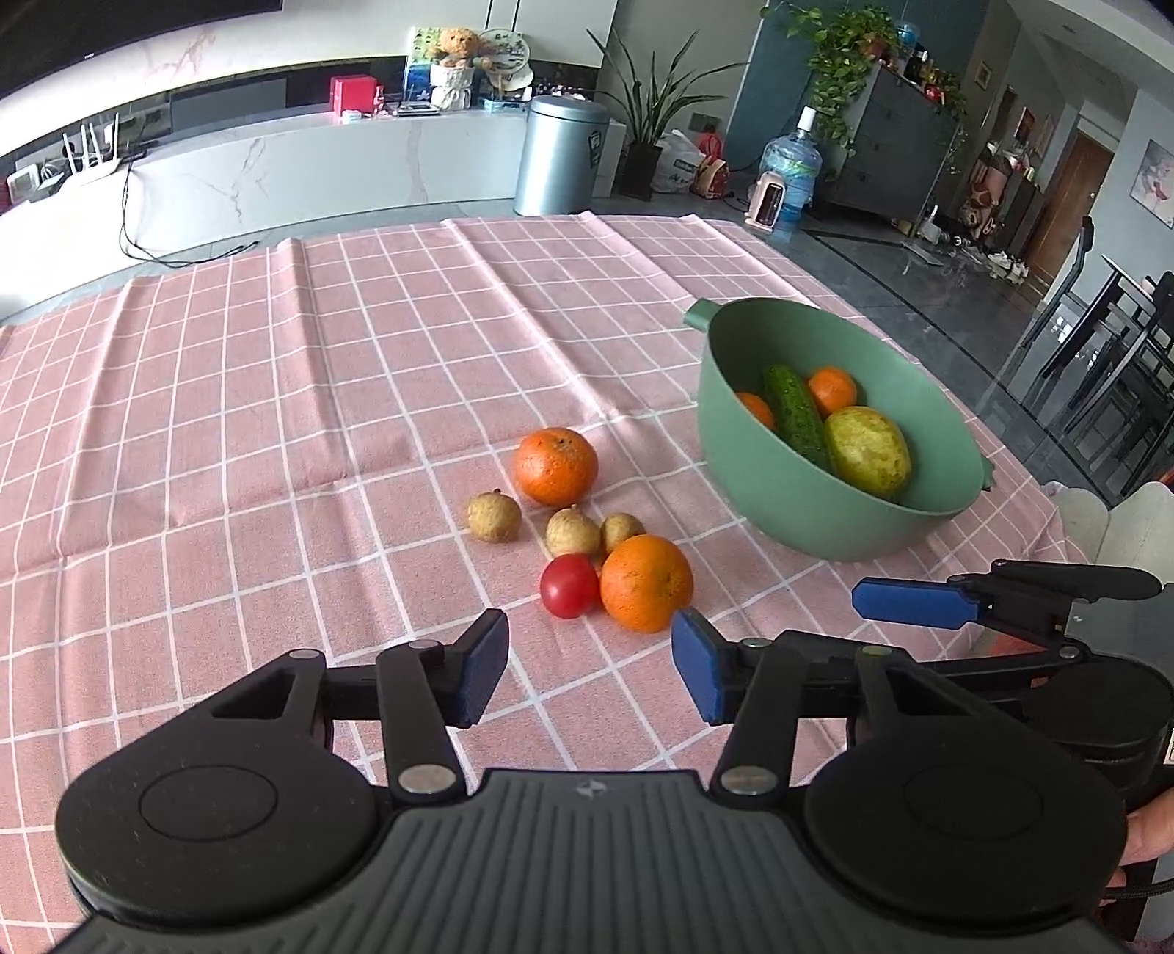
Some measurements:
Operator: is the red tomato thinner than 40 mm across
Robot: Yes
Operator: Need the closer of the red tomato and the desk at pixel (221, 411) to the camera.
Robot: Looks like the red tomato.
